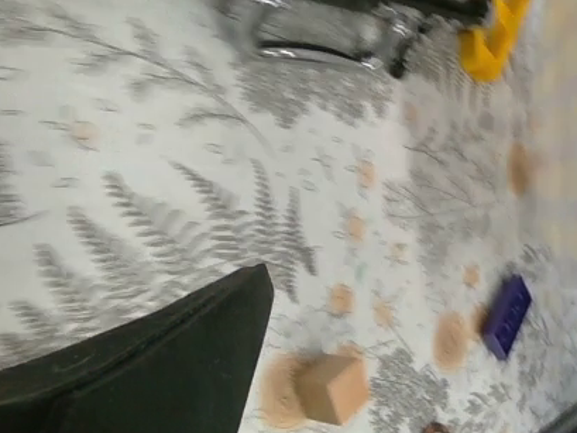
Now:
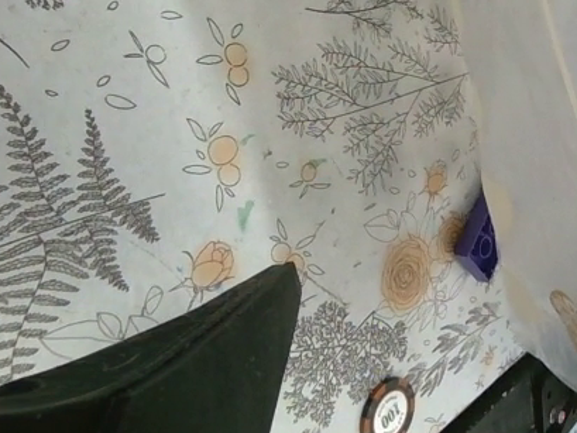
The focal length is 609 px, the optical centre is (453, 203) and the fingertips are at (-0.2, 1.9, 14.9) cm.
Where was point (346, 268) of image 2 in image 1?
[413, 326]
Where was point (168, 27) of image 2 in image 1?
[334, 146]
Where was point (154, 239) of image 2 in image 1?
[313, 274]
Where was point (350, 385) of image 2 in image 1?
[409, 419]
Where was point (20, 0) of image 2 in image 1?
[273, 122]
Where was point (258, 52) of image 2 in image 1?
[376, 168]
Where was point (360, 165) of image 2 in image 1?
[425, 253]
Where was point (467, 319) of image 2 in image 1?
[489, 392]
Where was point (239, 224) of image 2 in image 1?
[356, 276]
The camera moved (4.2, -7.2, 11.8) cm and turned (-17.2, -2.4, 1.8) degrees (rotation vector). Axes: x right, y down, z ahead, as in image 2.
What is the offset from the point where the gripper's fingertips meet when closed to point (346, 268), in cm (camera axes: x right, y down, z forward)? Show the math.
Same point in image 1: (413, 326)
Lens distortion: small
Without the rotation = (413, 326) rotated by (17.2, 2.4, -1.8) degrees = (440, 142)
Shift in y = 142 − 268 = -126 px
Pixels from centre = 142 − 203 = -61 px
Depth = (focal length × move down − pixels from centre × move ahead) / shift = (609 × (-7.2) − (-61) × 11.8) / (-126) = (-4384.8 − (-719.8)) / (-126) = -3665 / (-126) = 29.1 cm
Right of the camera = (x − centre x) × depth / focal length = (346 − 453) × 29.1 / 609 = -5.1 cm
Down from the camera = (y − centre y) × depth / focal length = (268 − 203) × 29.1 / 609 = 3.1 cm
Offset = (right, down, depth) − fingertips = (-5.1, 3.1, 29.1) − (-0.2, 1.9, 14.9) = (-4.9, 1.2, 14.2) cm
Would closing now pinch that exact spot? no
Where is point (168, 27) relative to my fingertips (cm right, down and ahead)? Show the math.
Same point in image 1: (334, 146)
Lens distortion: small
Without the rotation = (334, 146) rotated by (17.2, 2.4, -1.8) degrees = (348, -45)
Shift in x = 348 − 168 = 180 px
Pixels from centre = 348 − 453 = -105 px
Depth = (focal length × move right − pixels from centre × move ahead) / shift = (609 × 4.2 − (-105) × 11.8) / 180 = (2557.8 − (-1239)) / 180 = 3796.8 / 180 = 21.1 cm
Right of the camera ≈ -10.0 cm
Down from the camera ≈ -6.2 cm
Offset = (right, down, depth) − fingertips = (-10.0, -6.2, 21.1) − (-0.2, 1.9, 14.9) = (-9.8, -8.1, 6.2) cm
Would closing now pinch that exact spot? no
